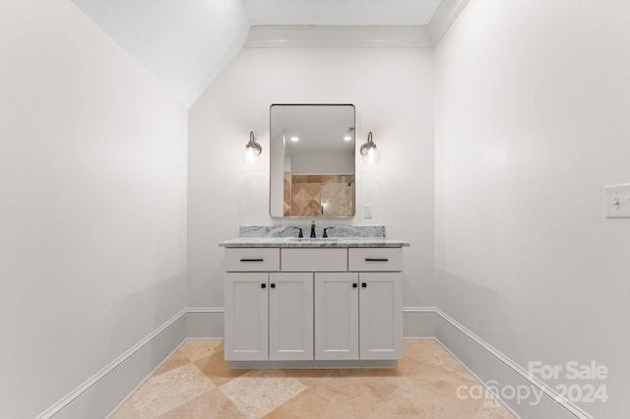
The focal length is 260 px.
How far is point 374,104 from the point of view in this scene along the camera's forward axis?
2.38m

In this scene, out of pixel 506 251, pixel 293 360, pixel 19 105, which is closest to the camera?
pixel 19 105

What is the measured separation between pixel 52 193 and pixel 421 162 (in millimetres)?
2440

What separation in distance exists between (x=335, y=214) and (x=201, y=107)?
1524mm

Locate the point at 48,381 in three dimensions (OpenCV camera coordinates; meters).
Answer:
(-1.12, 0.72, 1.12)

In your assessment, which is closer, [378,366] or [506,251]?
[506,251]

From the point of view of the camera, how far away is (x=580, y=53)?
1.08 m

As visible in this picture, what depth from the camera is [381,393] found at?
5.25ft

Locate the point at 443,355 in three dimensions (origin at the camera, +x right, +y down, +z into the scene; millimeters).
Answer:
(987, 1123, 2035)

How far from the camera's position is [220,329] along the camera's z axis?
2.31 meters

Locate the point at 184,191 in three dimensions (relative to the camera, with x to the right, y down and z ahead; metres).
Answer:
(-1.13, -0.16, 2.30)

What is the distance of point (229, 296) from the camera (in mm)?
1803

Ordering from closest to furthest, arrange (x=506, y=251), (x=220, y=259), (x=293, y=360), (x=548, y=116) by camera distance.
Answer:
(x=548, y=116), (x=506, y=251), (x=293, y=360), (x=220, y=259)

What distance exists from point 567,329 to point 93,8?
8.68ft

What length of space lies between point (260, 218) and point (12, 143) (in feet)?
5.08

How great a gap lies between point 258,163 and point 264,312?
126 cm

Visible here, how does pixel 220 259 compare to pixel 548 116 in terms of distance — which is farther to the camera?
pixel 220 259

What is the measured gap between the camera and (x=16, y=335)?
1.00m

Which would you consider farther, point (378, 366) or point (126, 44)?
point (378, 366)

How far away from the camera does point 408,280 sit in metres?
2.35

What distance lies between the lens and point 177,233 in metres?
2.20

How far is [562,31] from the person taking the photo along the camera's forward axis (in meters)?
1.16

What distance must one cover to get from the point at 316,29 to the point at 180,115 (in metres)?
1.39
